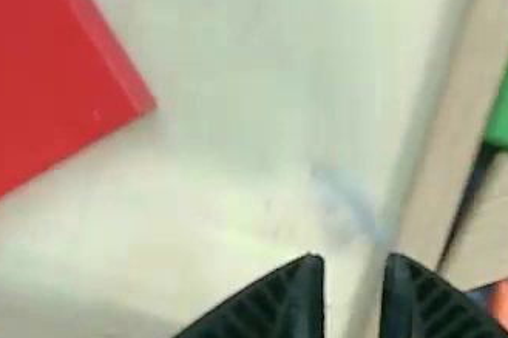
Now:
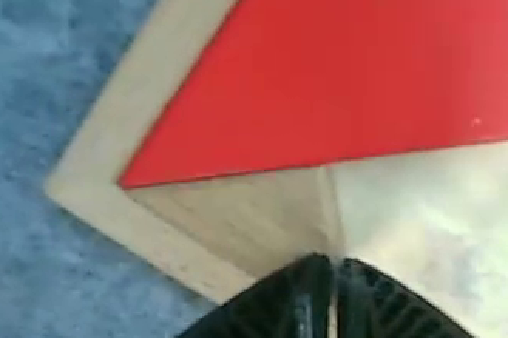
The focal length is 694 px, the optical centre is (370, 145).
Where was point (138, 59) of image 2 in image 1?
out of view
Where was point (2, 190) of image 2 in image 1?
out of view
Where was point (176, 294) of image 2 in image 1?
out of view
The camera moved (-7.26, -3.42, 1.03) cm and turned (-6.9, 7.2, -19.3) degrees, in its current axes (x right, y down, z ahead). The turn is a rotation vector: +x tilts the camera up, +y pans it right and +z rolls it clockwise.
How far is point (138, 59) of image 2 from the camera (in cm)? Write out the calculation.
Match in image 1: out of view, so can't triangulate
Estimated depth ≈ 10.4 cm
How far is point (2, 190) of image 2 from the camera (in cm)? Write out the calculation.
Match in image 1: out of view, so can't triangulate
Estimated depth ≈ 12.2 cm
